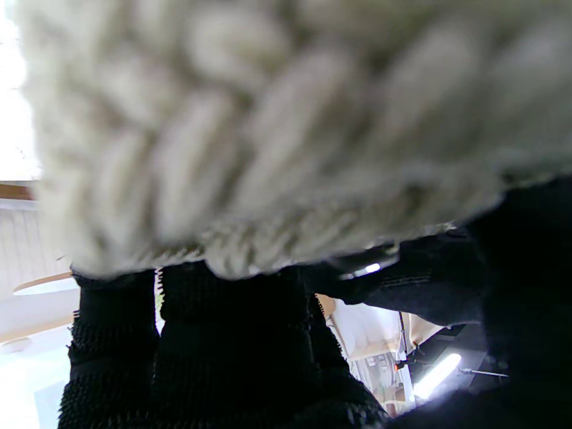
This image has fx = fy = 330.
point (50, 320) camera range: 16 inches.
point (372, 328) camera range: 44 inches.
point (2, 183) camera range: 16 inches.
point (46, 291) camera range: 16 inches.
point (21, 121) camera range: 9 inches.
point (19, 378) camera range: 14 inches.
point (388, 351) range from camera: 46 inches.
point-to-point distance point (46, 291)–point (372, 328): 38 inches.
